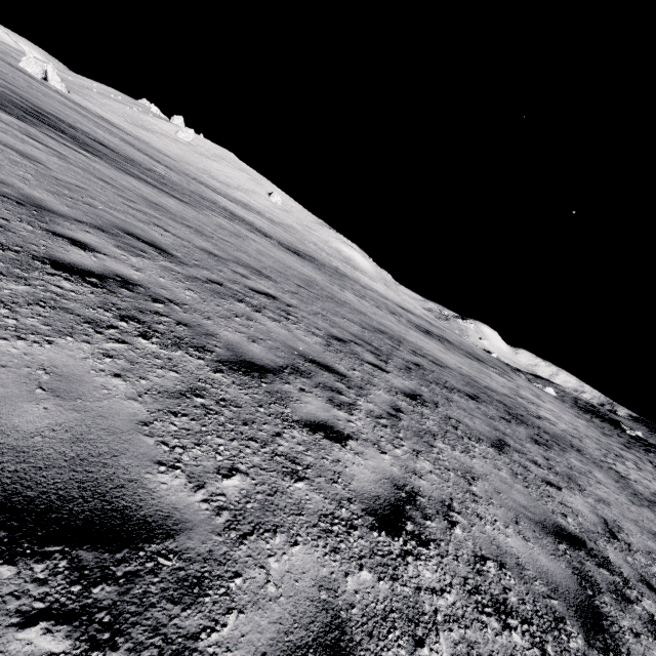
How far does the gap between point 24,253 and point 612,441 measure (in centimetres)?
5075

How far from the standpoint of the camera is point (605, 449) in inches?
846

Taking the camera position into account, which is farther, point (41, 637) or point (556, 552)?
point (556, 552)

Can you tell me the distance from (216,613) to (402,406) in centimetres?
469

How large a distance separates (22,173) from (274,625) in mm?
7902

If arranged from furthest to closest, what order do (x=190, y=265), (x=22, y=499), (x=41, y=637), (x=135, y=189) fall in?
1. (x=135, y=189)
2. (x=190, y=265)
3. (x=22, y=499)
4. (x=41, y=637)

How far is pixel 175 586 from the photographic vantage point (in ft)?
4.84

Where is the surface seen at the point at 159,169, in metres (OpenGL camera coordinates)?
(-15.00, 14.09, -29.19)

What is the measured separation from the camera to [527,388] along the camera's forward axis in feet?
125

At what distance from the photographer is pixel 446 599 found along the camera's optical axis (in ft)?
7.54

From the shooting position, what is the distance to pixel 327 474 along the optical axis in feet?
9.32

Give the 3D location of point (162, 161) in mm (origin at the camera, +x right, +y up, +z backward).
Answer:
(-20803, 20931, -41219)

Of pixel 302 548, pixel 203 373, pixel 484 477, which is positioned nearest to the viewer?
pixel 302 548

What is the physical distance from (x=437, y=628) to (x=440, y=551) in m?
0.74

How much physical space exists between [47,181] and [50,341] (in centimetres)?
582

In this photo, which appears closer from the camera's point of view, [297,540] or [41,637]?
[41,637]

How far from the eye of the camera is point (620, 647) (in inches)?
115

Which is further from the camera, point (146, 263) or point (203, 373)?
point (146, 263)

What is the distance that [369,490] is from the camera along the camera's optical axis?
2.96m

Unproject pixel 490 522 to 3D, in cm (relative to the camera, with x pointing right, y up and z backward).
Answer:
(183, -219, -369)

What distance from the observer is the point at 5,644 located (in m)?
1.07

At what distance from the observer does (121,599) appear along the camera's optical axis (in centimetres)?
133

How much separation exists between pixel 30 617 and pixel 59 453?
0.77 meters
